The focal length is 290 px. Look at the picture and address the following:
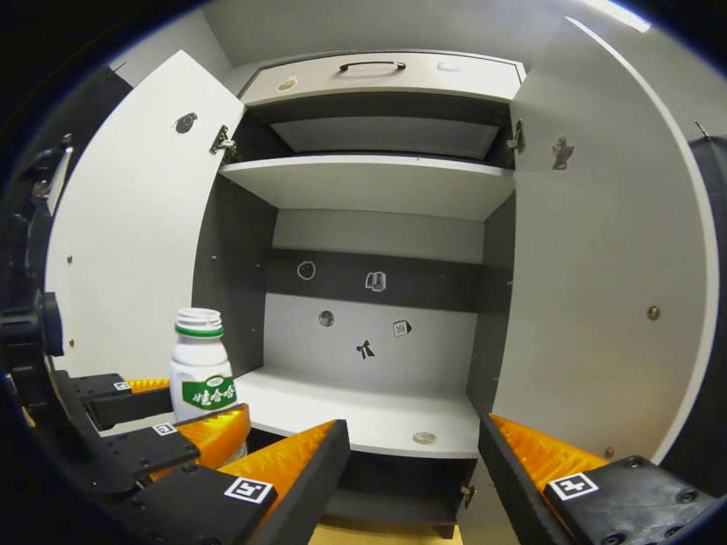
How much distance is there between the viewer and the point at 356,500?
0.38m

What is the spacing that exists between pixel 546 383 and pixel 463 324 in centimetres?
38.2

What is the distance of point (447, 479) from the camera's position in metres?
0.45

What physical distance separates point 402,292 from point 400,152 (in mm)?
382

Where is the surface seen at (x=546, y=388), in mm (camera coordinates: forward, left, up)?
(179, -150, -110)

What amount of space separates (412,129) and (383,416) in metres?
0.63

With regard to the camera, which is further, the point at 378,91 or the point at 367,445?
the point at 378,91

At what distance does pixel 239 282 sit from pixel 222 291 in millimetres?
58

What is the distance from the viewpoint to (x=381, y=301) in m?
0.59

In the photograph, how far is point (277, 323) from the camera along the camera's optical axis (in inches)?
24.80

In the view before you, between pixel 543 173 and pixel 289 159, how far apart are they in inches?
14.00

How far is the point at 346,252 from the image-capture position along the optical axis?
2.015 ft

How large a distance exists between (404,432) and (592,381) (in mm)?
333

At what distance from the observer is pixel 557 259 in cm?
20.1

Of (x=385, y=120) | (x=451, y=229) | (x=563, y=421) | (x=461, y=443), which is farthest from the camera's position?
(x=451, y=229)

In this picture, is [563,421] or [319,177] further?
[319,177]

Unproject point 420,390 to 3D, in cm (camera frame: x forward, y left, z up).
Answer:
(56.1, -12.0, -29.6)

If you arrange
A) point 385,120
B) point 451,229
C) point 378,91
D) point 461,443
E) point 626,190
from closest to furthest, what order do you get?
point 626,190 → point 461,443 → point 378,91 → point 385,120 → point 451,229

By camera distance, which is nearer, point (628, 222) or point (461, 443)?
point (628, 222)

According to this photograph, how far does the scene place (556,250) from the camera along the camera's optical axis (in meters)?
0.20

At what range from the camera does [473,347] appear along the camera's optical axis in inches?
21.34

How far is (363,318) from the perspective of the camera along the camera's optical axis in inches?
23.45

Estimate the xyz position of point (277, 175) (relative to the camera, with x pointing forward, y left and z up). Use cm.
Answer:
(44.6, 15.3, 19.0)
